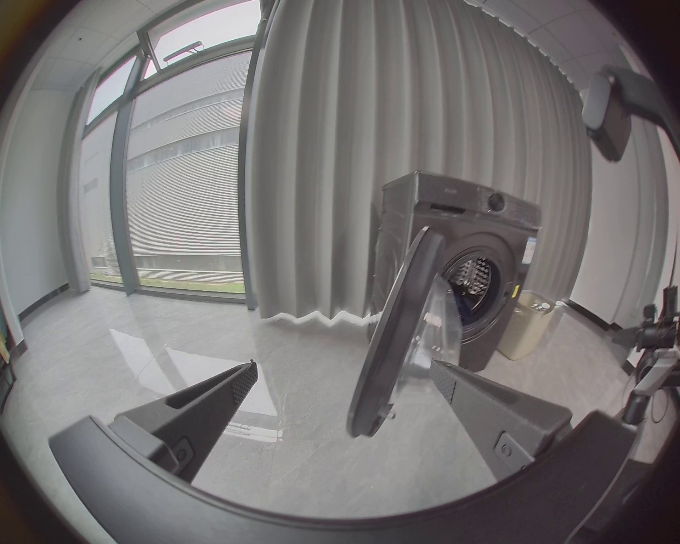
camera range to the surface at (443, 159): 85.3 cm.
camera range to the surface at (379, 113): 78.2 cm.
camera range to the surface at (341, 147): 85.4 cm.
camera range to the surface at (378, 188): 93.7 cm.
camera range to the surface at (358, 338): 105.6 cm.
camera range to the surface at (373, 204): 95.3 cm.
